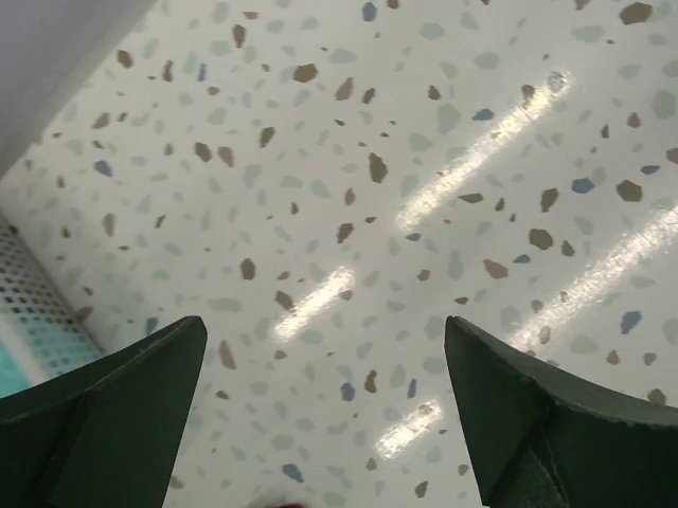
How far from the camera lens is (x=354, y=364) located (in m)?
0.345

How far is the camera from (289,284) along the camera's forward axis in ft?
1.159

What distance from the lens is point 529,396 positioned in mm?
83

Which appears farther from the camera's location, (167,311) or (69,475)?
(167,311)

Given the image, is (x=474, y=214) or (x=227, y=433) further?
(x=227, y=433)

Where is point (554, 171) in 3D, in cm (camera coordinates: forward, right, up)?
(31.2, 15.9, 6.5)

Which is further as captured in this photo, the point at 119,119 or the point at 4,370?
the point at 119,119

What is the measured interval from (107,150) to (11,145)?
0.358ft

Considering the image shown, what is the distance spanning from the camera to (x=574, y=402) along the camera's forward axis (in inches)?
2.91

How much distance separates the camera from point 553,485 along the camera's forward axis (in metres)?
0.073

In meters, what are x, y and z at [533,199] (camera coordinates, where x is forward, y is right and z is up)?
(0.315, 0.144, 0.044)

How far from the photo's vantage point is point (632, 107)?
0.301 metres

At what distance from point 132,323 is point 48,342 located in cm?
7.2

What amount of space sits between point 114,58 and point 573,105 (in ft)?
1.311

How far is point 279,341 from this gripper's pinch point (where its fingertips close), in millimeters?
219

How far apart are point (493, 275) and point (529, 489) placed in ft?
0.833

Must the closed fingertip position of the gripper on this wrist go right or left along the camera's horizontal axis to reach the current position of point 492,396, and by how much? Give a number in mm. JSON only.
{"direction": "right", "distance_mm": 45}

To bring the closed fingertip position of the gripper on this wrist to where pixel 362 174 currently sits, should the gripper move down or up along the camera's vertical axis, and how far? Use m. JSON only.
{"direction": "up", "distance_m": 0.093}

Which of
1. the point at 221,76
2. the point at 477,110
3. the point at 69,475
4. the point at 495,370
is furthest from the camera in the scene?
the point at 221,76

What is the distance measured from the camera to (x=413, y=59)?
329 millimetres

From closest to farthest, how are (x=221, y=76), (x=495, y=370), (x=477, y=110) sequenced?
(x=495, y=370), (x=477, y=110), (x=221, y=76)

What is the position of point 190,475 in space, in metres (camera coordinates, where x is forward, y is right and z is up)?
(0.376, -0.143, -0.201)

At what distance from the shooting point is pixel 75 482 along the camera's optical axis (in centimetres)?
7.6

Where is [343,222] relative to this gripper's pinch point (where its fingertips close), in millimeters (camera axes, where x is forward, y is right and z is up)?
(195, 6, 53)

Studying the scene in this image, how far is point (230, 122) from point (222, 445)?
288 mm

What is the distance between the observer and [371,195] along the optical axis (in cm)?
33.8

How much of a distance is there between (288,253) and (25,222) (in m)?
0.274
